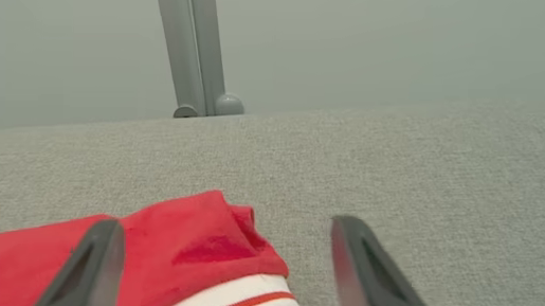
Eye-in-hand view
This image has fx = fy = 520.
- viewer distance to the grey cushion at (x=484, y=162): 334 millimeters
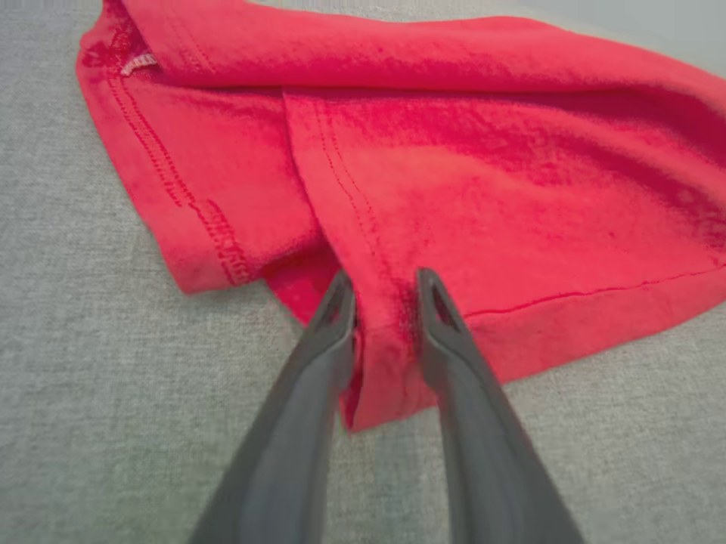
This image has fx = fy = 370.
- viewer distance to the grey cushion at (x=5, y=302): 104 millimeters
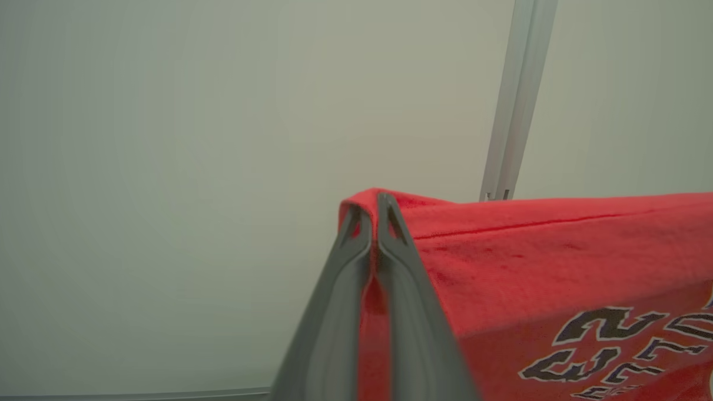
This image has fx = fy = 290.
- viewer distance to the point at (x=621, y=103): 427 millimeters
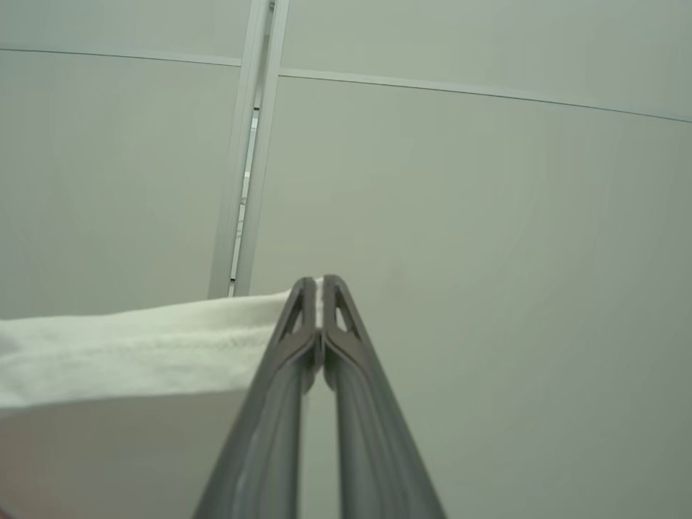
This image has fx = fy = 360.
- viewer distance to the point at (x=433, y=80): 715 millimeters
